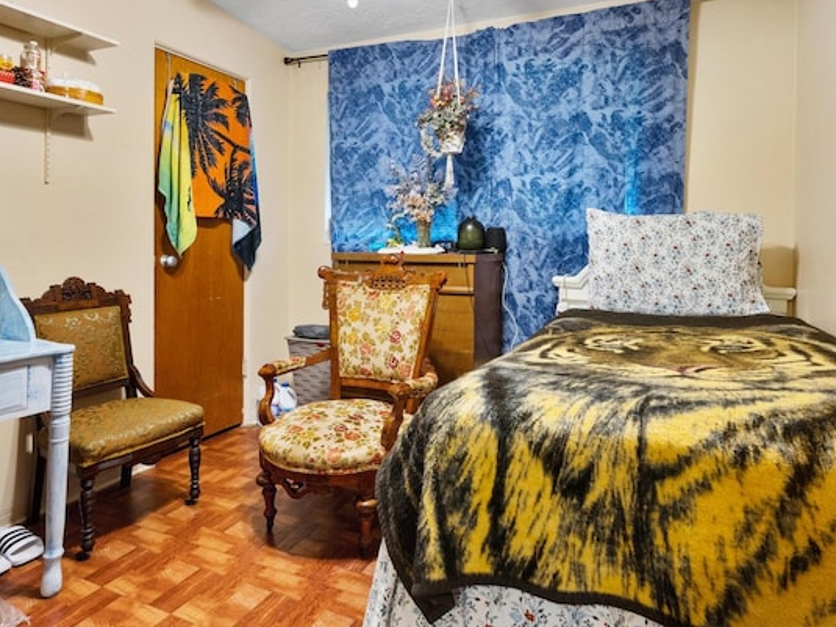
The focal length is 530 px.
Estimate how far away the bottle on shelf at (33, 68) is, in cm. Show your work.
Edge pixels: (30, 40), (35, 90)
Physical span ≈ 19.8 cm
Span in pixels = √((35 - 30)² + (90 - 40)²) = 50 px
Distance = focal length × physical span / span in pixels = 530 × 19.8 / 50 = 209.9 cm
